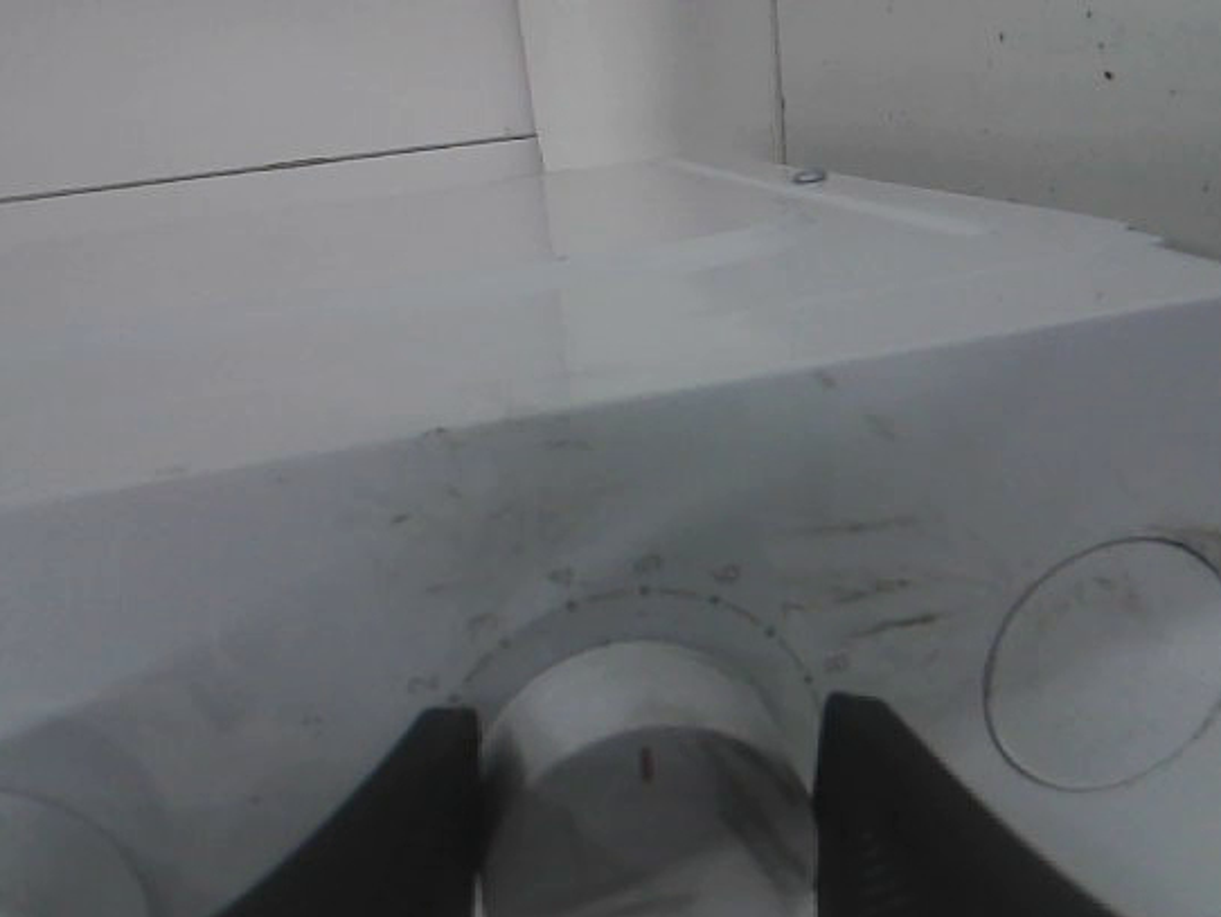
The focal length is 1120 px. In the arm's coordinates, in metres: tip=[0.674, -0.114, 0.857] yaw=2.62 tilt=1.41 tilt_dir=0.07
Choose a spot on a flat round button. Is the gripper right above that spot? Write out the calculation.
Flat round button: pixel (1109, 665)
Where the gripper would land: (643, 789)
Error right in the image ≈ -0.009 m, ignoring height (the point only appears right of the landing spot because of the viewpoint)
Error up in the image ≈ -0.012 m, ignoring height (the point only appears above the landing spot because of the viewpoint)
Image right, in the arm's axes = (cos(yaw), sin(yaw)) = (cos(2.62), sin(2.62)) = (-0.867, 0.498)
Image up, in the arm's axes = (-sin(yaw), cos(yaw)) = (-0.498, -0.867)
Move = error right * image right + error up * image up = -0.009 * (-0.867, 0.498) + (-0.012) * (-0.498, -0.867) = (0.014, 0.006) m
Target = tip + move = (0.674, -0.114) + (0.014, 0.006) = (0.688, -0.108) m
Length of the move = sqrt(0.014^2 + 0.006^2) = 0.015 m
Lined up (within 0.02 m)? 0.015 < 0.02, so yes
